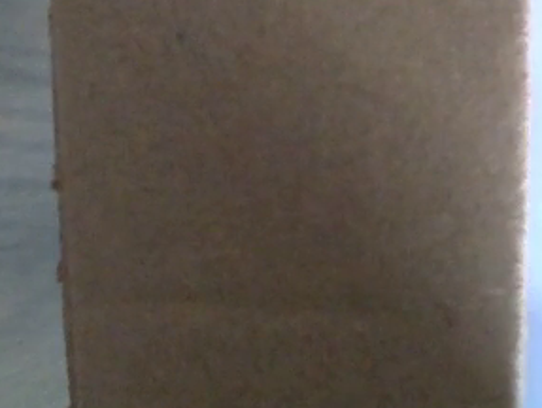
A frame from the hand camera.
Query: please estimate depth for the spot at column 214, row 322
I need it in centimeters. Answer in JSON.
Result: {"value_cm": 5.5}
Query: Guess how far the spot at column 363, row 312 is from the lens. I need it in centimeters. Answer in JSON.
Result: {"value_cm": 5.3}
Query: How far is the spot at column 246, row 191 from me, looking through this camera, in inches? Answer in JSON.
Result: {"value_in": 2.1}
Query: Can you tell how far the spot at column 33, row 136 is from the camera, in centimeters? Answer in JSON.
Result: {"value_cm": 26.4}
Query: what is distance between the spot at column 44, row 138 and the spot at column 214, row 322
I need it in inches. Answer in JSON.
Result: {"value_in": 9.1}
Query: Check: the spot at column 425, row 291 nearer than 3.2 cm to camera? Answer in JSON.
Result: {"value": false}
